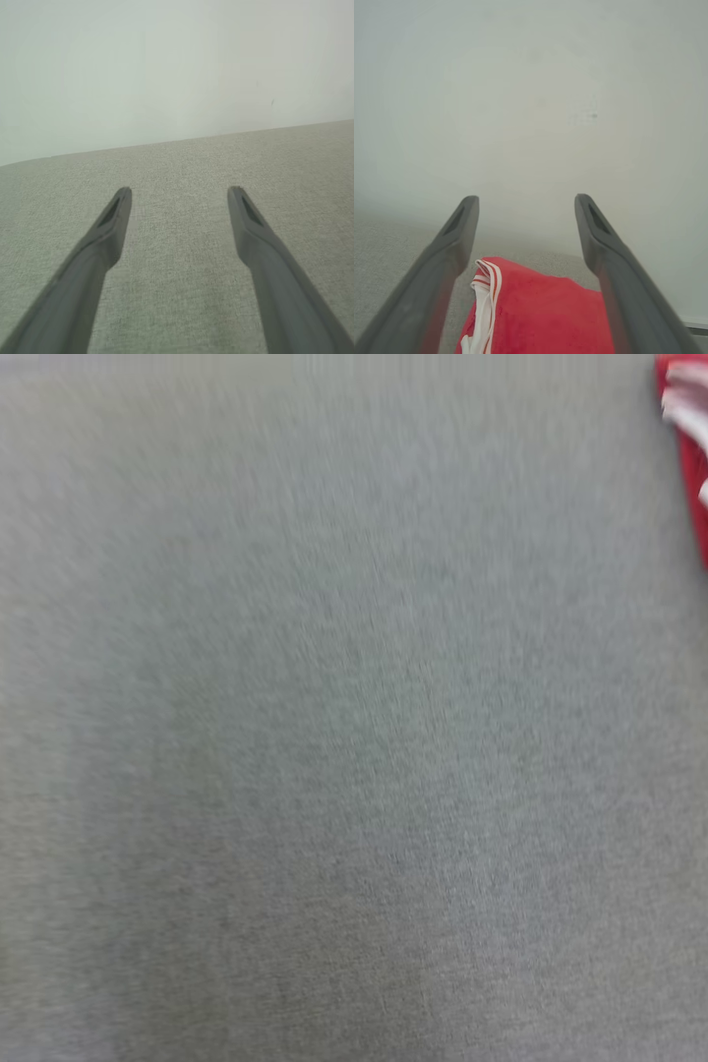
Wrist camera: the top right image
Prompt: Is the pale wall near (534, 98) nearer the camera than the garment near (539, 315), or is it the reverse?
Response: That's the garment.

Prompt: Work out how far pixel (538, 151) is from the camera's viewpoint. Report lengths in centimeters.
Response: The camera is 44.3 cm from pixel (538, 151).

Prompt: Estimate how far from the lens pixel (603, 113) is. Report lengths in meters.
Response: Roughly 0.419 m from the viewpoint.

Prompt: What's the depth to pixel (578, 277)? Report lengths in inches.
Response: About 14.5 in from the camera.

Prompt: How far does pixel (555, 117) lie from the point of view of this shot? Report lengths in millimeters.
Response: Estimated at 421 mm.

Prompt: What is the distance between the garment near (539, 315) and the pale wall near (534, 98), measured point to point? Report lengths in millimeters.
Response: Looks like 321 mm.

